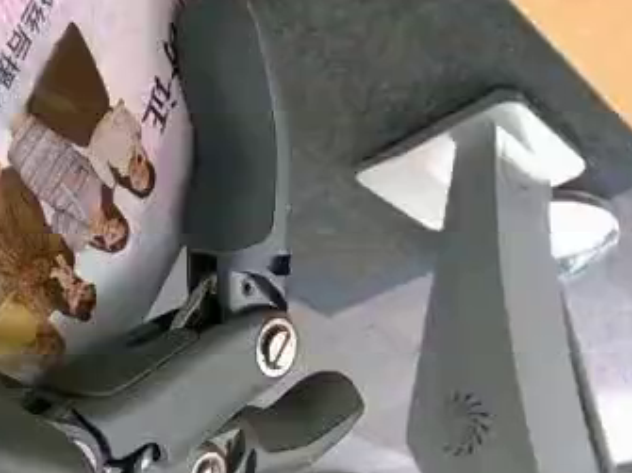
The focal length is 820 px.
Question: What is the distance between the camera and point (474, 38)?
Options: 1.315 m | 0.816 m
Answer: 1.315 m

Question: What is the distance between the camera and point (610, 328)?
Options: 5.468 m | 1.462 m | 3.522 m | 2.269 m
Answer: 2.269 m

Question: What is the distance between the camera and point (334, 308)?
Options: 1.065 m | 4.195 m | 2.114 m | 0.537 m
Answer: 2.114 m

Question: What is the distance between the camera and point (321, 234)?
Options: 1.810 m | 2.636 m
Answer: 1.810 m

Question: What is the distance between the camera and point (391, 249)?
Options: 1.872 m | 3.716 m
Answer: 1.872 m

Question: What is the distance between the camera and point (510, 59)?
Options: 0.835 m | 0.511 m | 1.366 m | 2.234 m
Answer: 1.366 m

